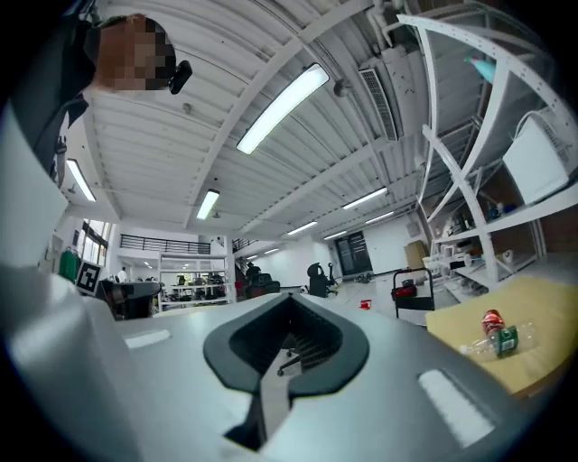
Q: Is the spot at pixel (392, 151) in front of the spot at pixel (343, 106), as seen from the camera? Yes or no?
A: No.
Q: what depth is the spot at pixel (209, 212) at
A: It's roughly 11.0 feet from the lens.
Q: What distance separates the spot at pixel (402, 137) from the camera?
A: Its depth is about 5.2 feet.
